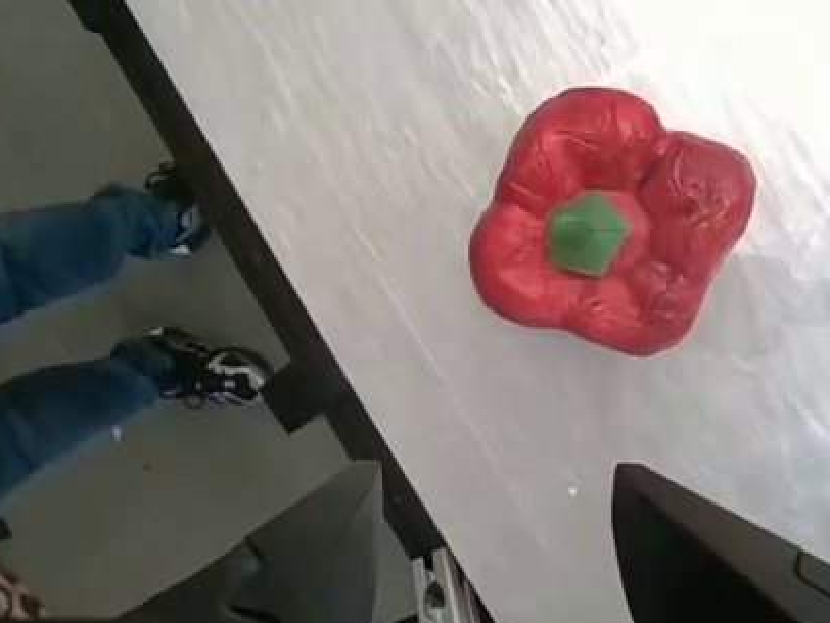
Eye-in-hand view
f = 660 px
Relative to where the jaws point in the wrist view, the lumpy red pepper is 32 mm up.
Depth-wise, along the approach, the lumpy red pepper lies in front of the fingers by 72 mm.
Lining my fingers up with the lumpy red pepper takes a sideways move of 32 mm right.
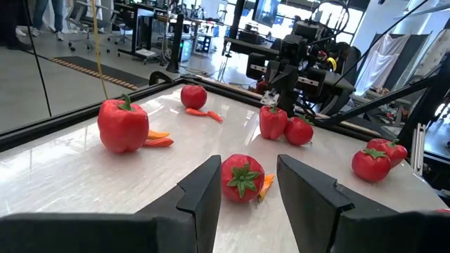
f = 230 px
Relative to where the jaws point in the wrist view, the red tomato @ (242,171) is 100 mm down.
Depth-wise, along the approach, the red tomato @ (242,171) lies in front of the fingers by 166 mm.
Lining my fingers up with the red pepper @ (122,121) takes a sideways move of 163 mm left.
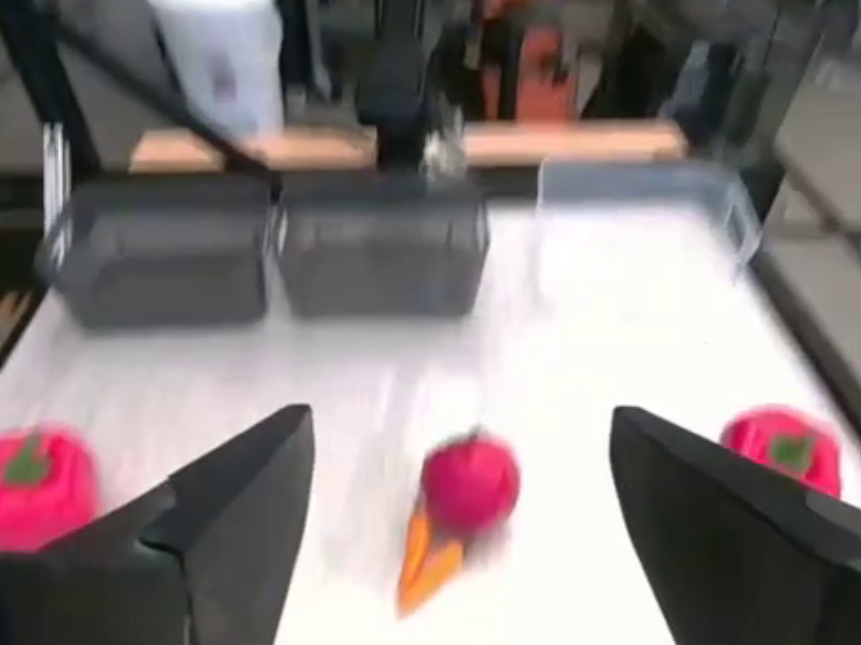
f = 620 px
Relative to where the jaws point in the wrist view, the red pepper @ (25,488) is 172 mm down.
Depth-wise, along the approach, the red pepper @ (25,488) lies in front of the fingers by 218 mm.
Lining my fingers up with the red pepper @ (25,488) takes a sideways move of 247 mm left.
